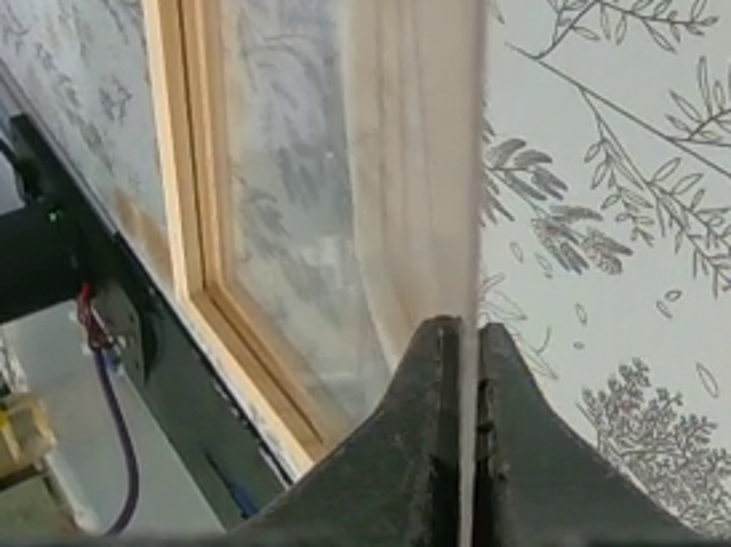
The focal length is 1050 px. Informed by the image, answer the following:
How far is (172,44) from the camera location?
1.259 feet

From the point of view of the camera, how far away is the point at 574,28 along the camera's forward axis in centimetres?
21.6

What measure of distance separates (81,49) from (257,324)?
0.190 meters

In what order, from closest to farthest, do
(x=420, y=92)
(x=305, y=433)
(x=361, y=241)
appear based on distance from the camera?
1. (x=420, y=92)
2. (x=361, y=241)
3. (x=305, y=433)

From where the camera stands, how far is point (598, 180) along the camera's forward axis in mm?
228

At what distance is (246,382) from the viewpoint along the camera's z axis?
426mm

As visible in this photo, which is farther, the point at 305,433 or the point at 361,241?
the point at 305,433

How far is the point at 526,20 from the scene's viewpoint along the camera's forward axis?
22.9 centimetres

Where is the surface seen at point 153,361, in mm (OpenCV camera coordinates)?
(-119, 50, 616)

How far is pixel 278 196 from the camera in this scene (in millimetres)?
386

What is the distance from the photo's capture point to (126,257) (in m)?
0.602

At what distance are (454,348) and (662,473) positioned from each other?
137mm

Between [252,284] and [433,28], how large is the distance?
0.672 ft

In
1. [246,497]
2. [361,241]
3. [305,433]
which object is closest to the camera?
[361,241]

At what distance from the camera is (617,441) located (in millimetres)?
258

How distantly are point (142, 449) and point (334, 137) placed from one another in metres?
0.451

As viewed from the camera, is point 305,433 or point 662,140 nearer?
point 662,140

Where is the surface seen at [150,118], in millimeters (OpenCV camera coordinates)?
(-96, -71, 484)

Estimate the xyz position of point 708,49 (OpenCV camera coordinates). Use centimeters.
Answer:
(6.4, -4.2, 18.7)

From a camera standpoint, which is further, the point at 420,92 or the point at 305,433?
the point at 305,433

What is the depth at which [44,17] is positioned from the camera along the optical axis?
0.580m

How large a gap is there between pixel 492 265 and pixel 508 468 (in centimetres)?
18.9
